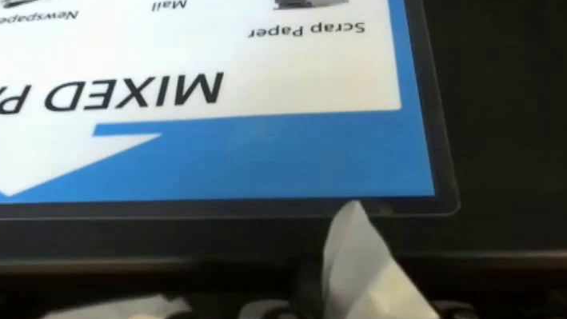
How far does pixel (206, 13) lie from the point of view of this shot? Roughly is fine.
approximately 26 cm

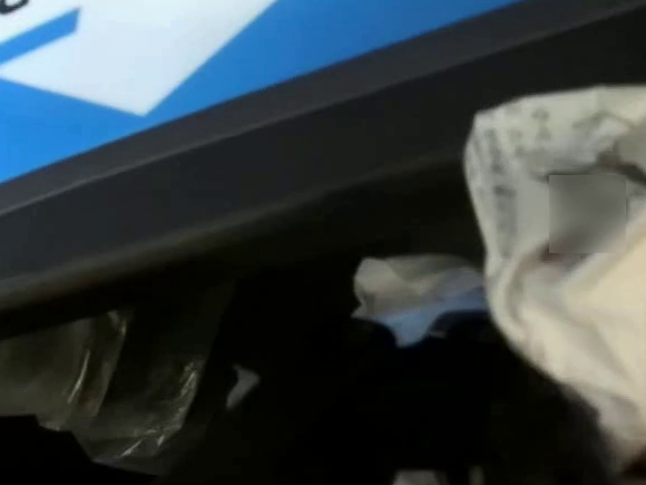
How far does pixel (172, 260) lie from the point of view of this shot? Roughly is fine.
approximately 15 cm

